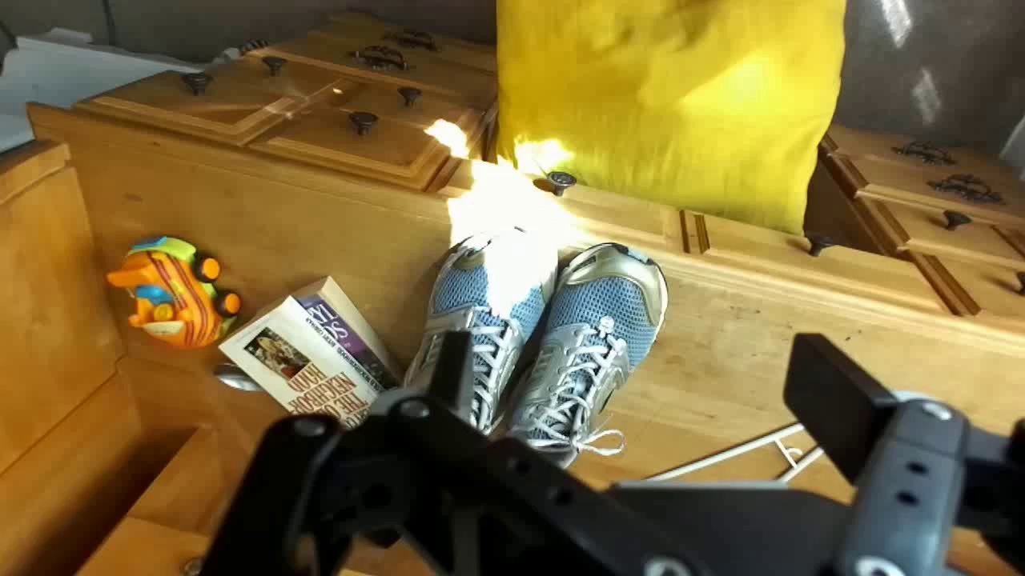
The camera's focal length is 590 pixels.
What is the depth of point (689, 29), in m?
0.639
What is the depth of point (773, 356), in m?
0.563
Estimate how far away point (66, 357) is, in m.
0.624
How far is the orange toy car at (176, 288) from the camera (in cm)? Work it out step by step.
Physical size: about 9.4 cm
Edges: (148, 334), (199, 252)
Size in the image = sqrt((199 - 148)^2 + (334 - 252)^2) = 97 px
Distance from the camera = focal length * physical size / size in the image = 590 * 9.4 / 97 = 57.2 cm
